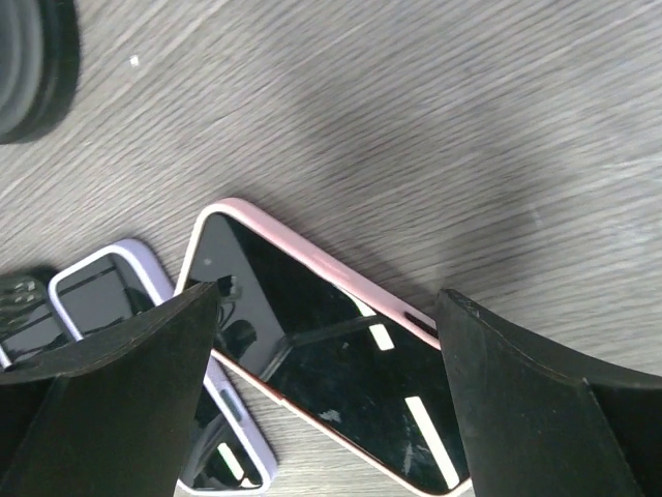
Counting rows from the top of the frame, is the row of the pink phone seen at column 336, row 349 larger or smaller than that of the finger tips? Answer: larger
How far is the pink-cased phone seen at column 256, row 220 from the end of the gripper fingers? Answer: approx. 1.5 inches
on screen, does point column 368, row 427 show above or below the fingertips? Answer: below
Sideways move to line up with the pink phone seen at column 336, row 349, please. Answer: right: 0.2 inches
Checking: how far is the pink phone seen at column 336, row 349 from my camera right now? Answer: approx. 6.4 inches
